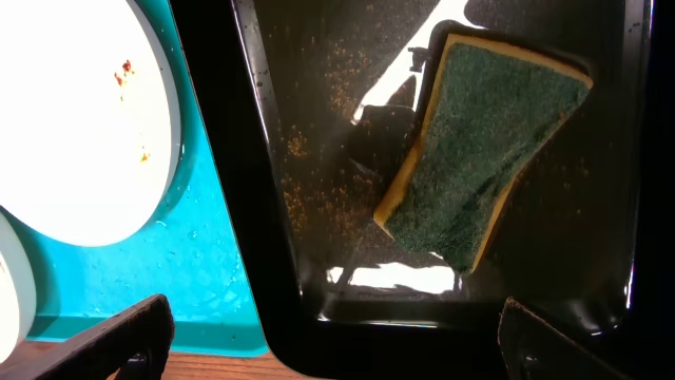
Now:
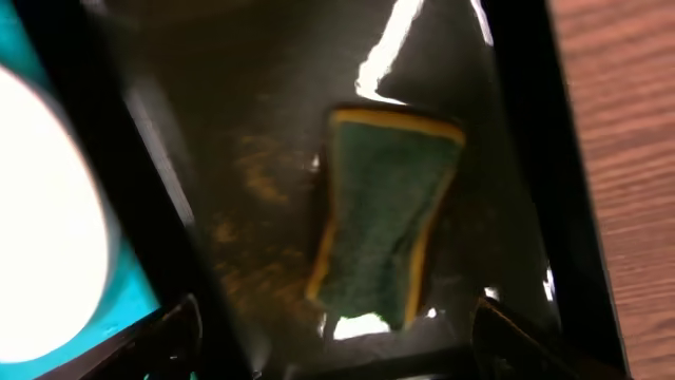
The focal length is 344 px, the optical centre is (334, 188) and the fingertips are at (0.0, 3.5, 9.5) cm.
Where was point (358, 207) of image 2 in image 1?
[455, 137]
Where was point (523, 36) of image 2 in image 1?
out of view
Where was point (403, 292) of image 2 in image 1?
[479, 236]
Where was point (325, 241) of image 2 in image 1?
[405, 169]
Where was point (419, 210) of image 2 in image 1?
[517, 153]
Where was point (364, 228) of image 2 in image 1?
[458, 160]
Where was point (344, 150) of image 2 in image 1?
[455, 73]
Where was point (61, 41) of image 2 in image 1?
out of view
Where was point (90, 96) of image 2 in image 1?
out of view
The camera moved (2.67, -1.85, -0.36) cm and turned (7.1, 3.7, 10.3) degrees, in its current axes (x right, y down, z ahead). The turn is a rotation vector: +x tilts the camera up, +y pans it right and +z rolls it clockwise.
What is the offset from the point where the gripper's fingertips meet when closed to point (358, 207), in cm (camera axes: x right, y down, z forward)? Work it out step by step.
In image 1: (455, 137)
Lens distortion: small
Corrected for the turn = (455, 137) rotated by (-7.1, -3.7, -10.3) degrees = (422, 162)
Parallax in x = 422 − 358 = 64 px
Pixels from centre = 422 − 334 = 88 px
Depth = (focal length × move right − pixels from centre × move ahead) / parallax = (344 × 2.67 − 88 × (-0.36)) / 64 = (918.48 − (-31.68)) / 64 = 950.16 / 64 = 14.8 cm
Right of the camera = (x − centre x) × depth / focal length = (358 − 334) × 14.8 / 344 = 1.0 cm
Down from the camera = (y − centre y) × depth / focal length = (207 − 188) × 14.8 / 344 = 0.8 cm
Offset = (right, down, depth) − fingertips = (1.0, 0.8, 14.8) − (0.0, 3.5, 9.5) = (1.0, -2.7, 5.3) cm
Is that point where the fingertips would close? no
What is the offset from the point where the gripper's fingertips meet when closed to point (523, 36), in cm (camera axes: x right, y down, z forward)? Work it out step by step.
In image 1: out of view, so can't triangulate
Depth ≈ 13.1 cm
Right of the camera ≈ 7.3 cm
Down from the camera ≈ -5.9 cm
Offset = (right, down, depth) − fingertips = (7.3, -5.9, 13.1) − (0.0, 3.5, 9.5) = (7.3, -9.4, 3.6) cm
Is that point where the fingertips would close? no
